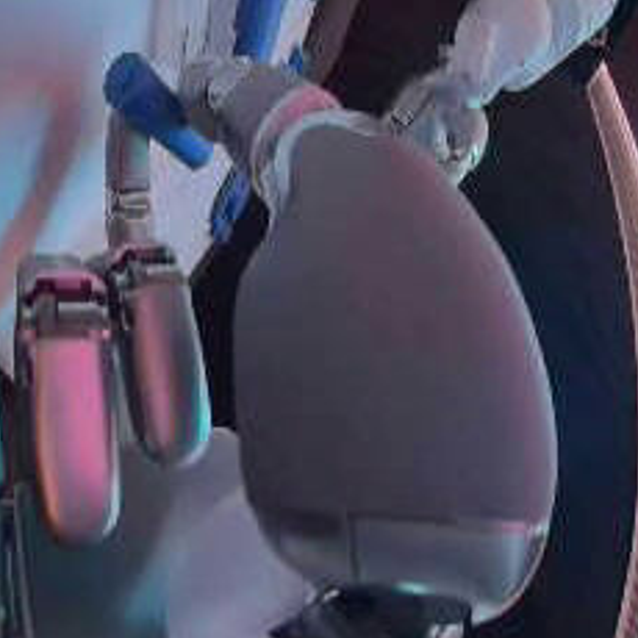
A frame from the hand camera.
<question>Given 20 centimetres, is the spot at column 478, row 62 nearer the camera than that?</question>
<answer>no</answer>
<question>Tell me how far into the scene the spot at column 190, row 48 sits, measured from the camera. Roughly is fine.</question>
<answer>roughly 0.12 metres</answer>
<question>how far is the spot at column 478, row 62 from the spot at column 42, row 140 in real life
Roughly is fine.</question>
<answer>roughly 0.39 metres</answer>
